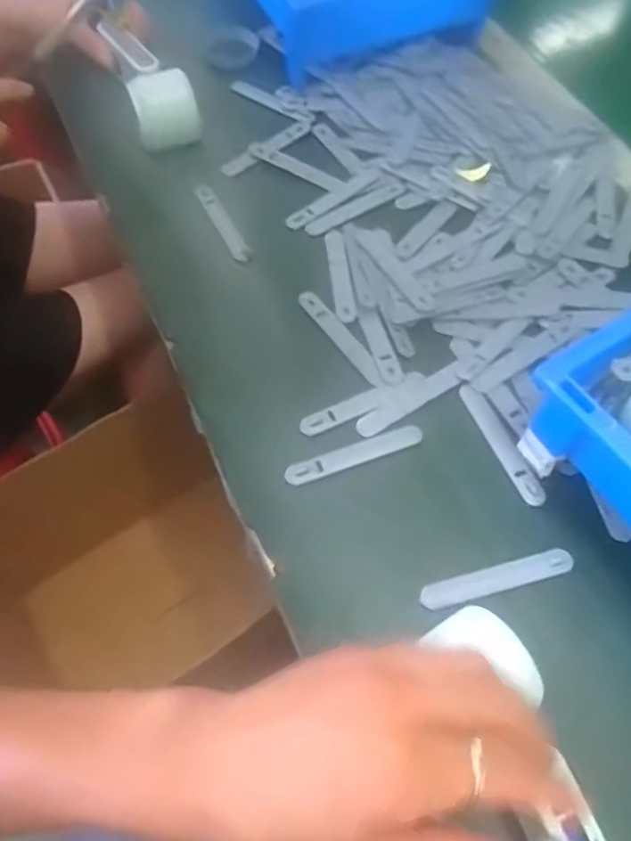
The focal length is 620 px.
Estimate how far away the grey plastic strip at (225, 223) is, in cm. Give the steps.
Edges: (199, 184), (247, 262)
Physical size ≈ 7.4 cm
Size in pixels = √((247 − 199)² + (262 − 184)²) = 92 px
Depth = focal length × physical size ÷ size in pixels = 620 × 7.4 ÷ 92 = 49.9 cm
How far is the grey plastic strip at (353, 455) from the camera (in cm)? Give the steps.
Edges: (285, 480), (421, 432)
Physical size ≈ 9.5 cm
Size in pixels = √((421 − 285)² + (480 − 432)²) = 144 px
Depth = focal length × physical size ÷ size in pixels = 620 × 9.5 ÷ 144 = 40.9 cm
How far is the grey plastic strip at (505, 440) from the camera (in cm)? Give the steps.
Edges: (464, 384), (541, 506)
Physical size ≈ 9.6 cm
Size in pixels = √((541 − 464)² + (506 − 384)²) = 144 px
Depth = focal length × physical size ÷ size in pixels = 620 × 9.6 ÷ 144 = 41.3 cm
